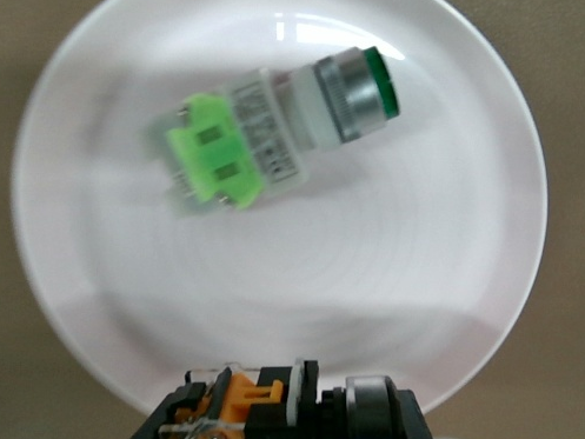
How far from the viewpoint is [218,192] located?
0.14m

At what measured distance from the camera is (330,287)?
18.3cm

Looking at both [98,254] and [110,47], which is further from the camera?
[98,254]

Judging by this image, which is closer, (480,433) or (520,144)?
(520,144)

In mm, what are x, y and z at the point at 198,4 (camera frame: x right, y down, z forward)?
(-29, -67, 146)

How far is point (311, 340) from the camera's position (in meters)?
0.19

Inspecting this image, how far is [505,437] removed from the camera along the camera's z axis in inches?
8.10

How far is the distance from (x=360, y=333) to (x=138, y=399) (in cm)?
9.5

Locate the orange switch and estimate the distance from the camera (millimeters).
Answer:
[256,437], 116 millimeters

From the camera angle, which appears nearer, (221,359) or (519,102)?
(519,102)

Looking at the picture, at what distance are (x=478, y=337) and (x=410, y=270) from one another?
0.04 metres

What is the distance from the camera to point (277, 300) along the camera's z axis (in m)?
0.19

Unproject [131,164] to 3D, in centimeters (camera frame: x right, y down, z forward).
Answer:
(-5.9, -2.0, 17.1)

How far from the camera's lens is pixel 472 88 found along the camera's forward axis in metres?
0.15

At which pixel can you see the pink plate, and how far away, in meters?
[328,286], 0.183 meters

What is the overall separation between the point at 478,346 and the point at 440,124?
0.09m

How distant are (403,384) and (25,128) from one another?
16.8 cm

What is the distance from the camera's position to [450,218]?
0.559 feet

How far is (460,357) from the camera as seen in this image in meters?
0.18
